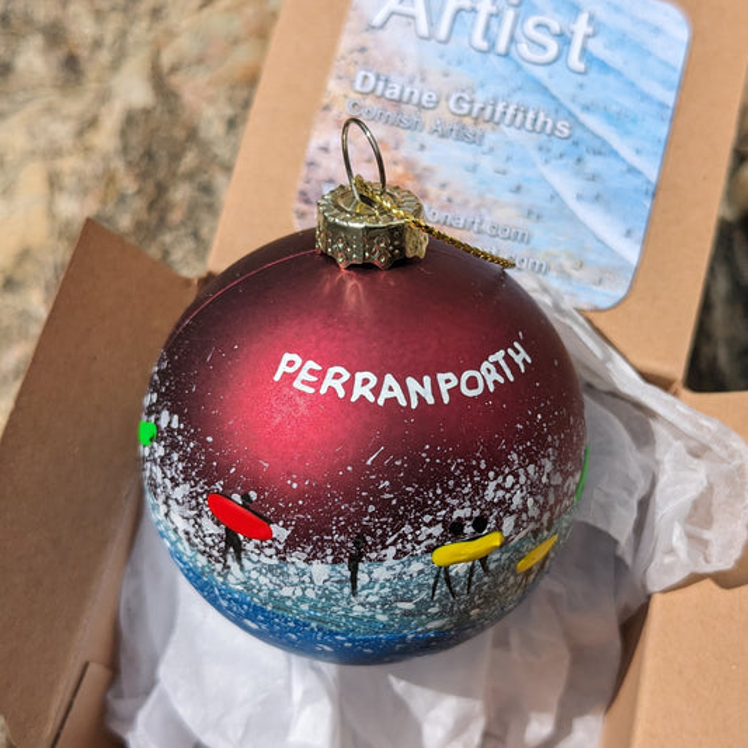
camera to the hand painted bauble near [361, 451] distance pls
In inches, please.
9.4 in
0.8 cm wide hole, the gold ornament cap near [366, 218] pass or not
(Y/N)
N
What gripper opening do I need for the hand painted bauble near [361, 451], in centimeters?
7.6 cm
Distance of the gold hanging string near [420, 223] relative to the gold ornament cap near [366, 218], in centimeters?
1.0 cm
